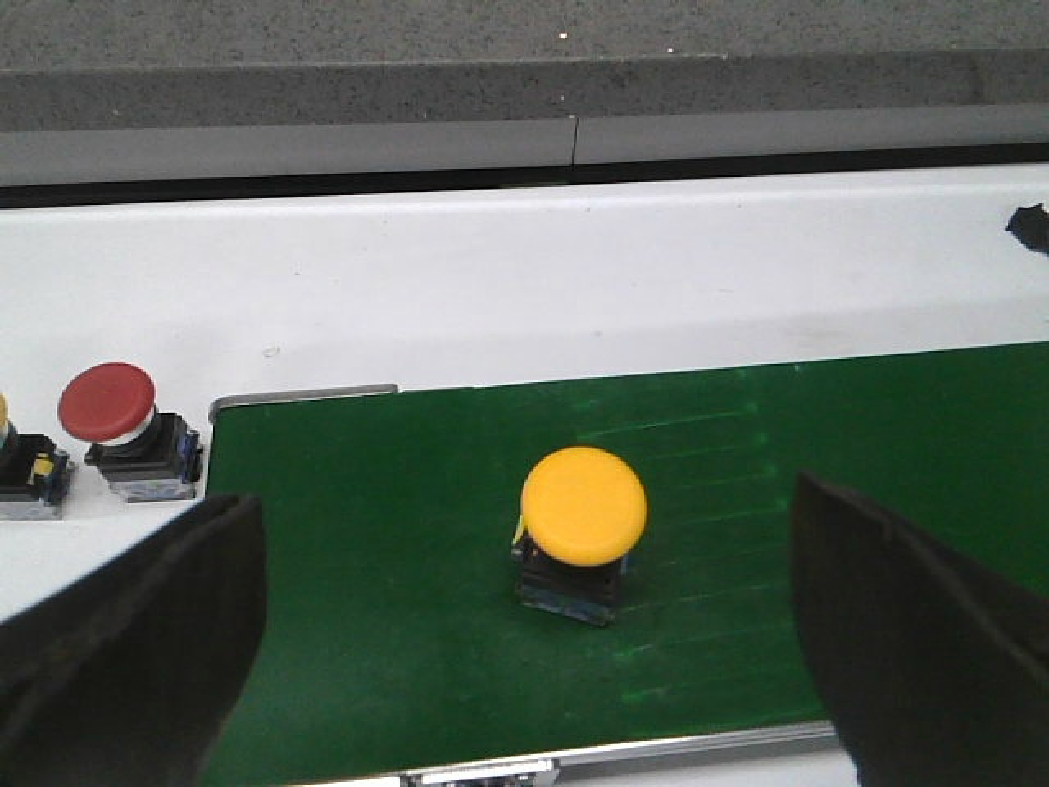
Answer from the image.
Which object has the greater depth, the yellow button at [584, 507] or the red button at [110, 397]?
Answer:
Farther: the red button
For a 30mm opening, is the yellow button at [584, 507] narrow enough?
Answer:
no
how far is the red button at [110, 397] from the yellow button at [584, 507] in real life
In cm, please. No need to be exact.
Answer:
The distance is about 21cm.
